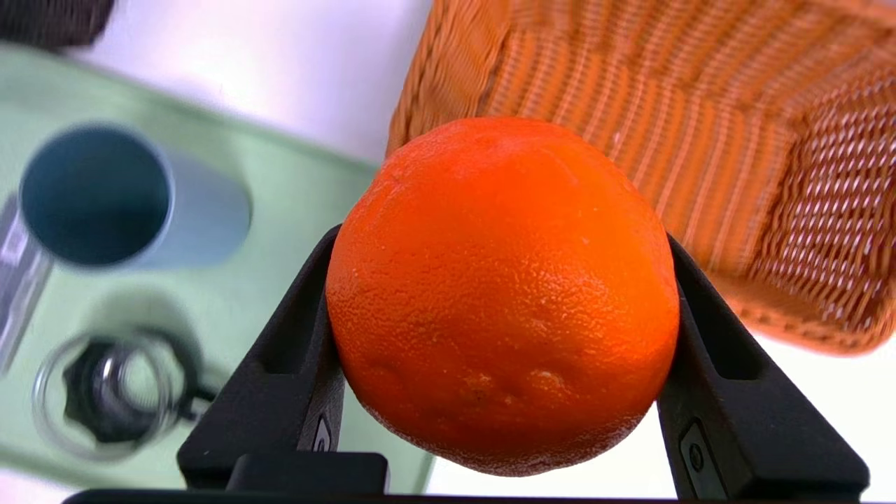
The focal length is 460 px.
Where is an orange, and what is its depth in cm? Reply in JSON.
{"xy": [502, 292], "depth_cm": 7.3}
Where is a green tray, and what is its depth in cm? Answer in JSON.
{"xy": [306, 184], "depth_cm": 31.8}
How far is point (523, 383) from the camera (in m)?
0.074
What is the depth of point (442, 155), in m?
0.084
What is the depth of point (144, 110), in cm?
31.5
